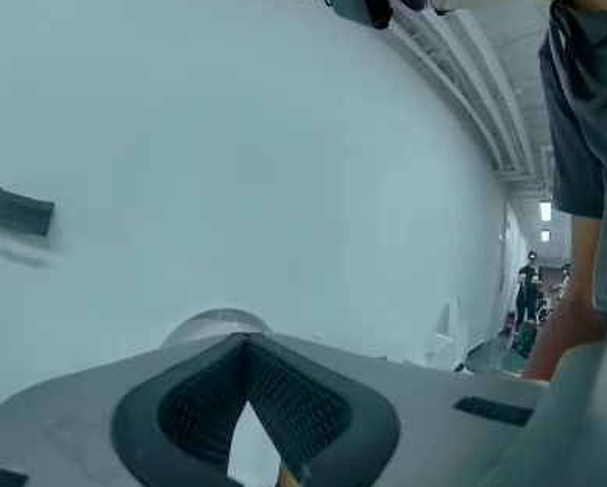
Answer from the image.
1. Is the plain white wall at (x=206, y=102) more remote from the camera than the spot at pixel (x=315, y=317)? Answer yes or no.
No.
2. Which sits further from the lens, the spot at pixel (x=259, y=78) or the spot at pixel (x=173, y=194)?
The spot at pixel (x=259, y=78).
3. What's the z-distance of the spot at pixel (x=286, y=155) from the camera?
80.2 cm.
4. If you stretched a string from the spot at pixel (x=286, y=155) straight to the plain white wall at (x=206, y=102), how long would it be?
32.8 cm.
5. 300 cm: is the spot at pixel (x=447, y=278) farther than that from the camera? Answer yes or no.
No.
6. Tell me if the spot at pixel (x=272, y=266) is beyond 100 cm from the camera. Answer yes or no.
No.
